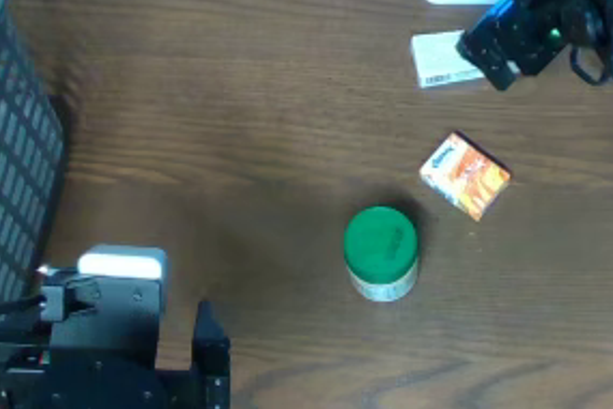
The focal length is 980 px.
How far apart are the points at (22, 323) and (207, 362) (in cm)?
10.3
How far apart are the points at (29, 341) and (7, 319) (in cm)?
2.1
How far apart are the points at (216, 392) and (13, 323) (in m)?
0.117
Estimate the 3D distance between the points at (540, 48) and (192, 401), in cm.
48.2
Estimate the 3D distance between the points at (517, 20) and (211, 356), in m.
0.444
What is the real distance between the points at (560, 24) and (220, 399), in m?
0.440
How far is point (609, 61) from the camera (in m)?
0.732
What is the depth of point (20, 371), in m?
0.526
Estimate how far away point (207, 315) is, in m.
0.599
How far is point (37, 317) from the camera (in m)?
0.555
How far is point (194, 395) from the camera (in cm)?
54.4
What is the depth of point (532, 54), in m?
0.876
